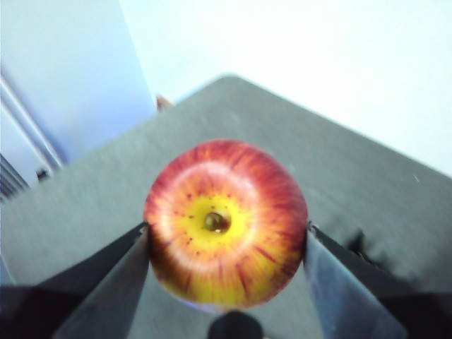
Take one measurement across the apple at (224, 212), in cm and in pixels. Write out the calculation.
Physical size ≈ 6.5 cm
Opposite edges: (214, 140), (239, 308)
Size in the image = sqrt((239 - 214)^2 + (308 - 140)^2) = 170 px
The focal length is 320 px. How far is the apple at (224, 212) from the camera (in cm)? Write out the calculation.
Depth = focal length * physical size / size in the image = 320 * 6.5 / 170 = 12.2 cm
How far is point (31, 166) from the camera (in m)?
1.379
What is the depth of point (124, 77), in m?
1.394
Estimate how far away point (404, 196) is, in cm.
64.8
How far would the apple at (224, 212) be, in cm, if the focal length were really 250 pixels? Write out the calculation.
Depth = focal length * physical size / size in the image = 250 * 6.5 / 170 = 9.6 cm
